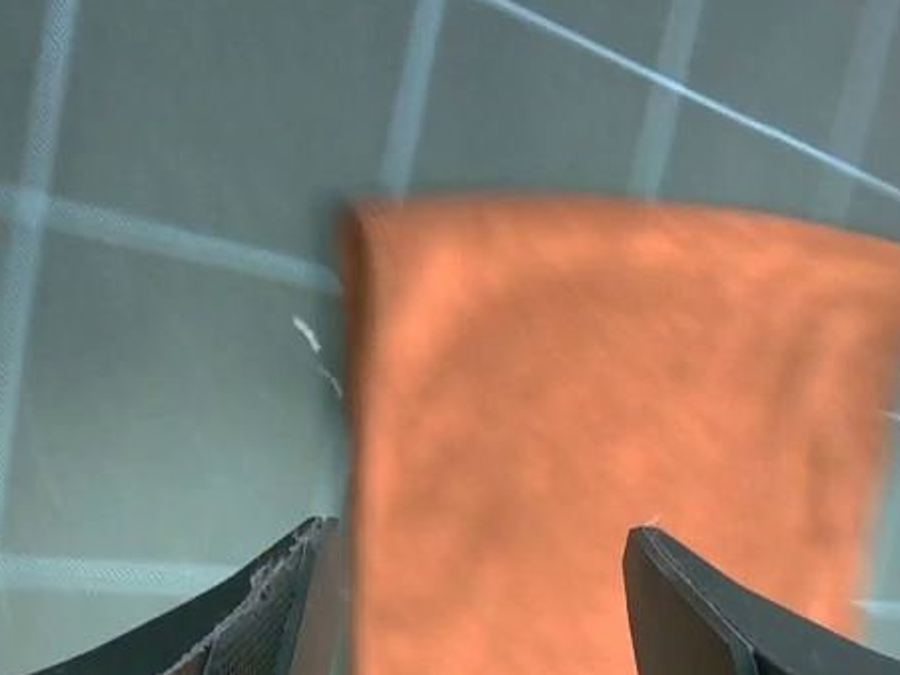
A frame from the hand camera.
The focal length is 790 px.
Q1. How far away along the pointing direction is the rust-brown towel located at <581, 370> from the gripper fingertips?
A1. 0.144 meters

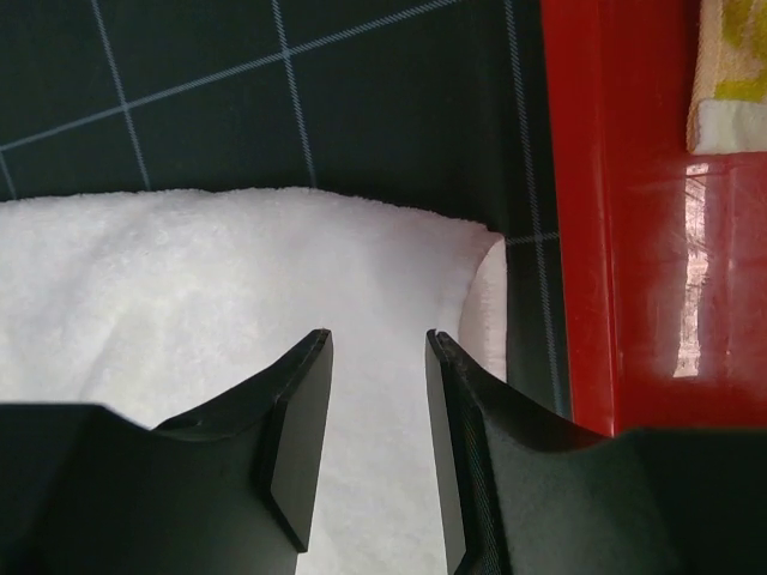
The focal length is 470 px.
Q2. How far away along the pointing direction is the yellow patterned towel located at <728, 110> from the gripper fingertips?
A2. 0.071 meters

